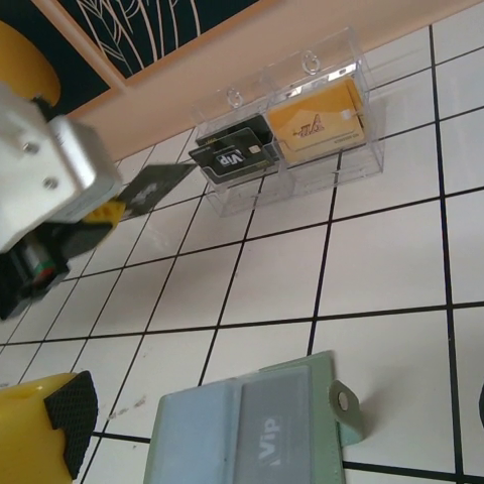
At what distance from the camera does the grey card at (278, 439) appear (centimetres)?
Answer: approximately 26.0 cm
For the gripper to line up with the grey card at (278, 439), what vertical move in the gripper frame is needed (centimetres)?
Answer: 15.6 cm down
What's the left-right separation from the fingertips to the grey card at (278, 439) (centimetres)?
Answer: 0.2 cm to the left
